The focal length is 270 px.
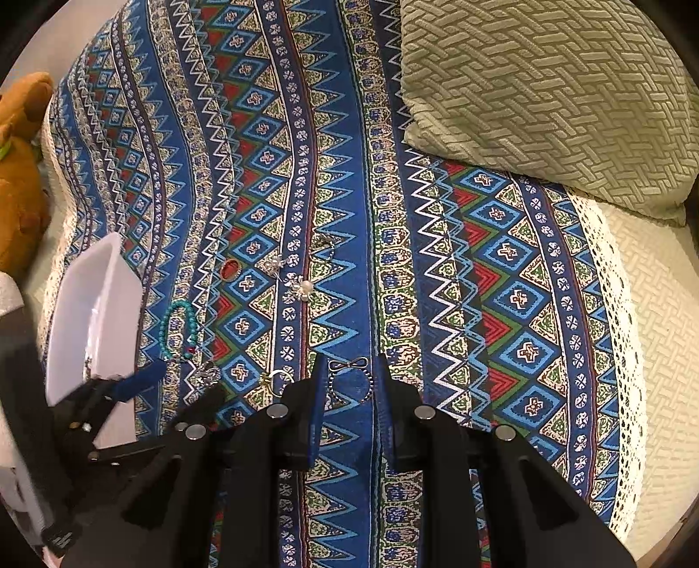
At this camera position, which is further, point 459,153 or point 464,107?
point 459,153

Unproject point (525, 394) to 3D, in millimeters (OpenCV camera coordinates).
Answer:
(113, 70, 136)

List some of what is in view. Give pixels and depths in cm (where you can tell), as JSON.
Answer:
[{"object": "brown plush toy", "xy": [20, 175]}, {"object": "dark bow ring", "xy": [350, 380]}, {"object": "red-gold ring", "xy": [230, 268]}, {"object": "gold crescent ring", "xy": [276, 380]}, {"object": "white tray", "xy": [93, 320]}, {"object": "pearl brooch", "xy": [304, 289], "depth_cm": 19.4}]

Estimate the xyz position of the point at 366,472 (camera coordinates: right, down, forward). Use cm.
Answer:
(1.1, 12.0, 14.3)

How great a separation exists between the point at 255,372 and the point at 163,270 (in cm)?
18.1

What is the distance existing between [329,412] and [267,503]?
0.13 meters

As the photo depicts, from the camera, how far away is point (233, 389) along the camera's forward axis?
0.613 feet

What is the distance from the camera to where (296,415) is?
0.07 meters

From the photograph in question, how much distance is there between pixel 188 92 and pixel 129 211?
20.0cm

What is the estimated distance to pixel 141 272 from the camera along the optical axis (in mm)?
274

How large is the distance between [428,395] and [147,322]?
0.945 feet

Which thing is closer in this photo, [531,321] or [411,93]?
[531,321]

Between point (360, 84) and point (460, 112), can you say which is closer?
point (460, 112)

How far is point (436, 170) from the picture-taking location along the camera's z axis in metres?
0.22

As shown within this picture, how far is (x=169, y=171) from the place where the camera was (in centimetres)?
27.1

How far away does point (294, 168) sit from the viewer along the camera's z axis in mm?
258

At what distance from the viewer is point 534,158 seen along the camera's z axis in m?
0.17

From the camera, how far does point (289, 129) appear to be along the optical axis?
24.9 cm
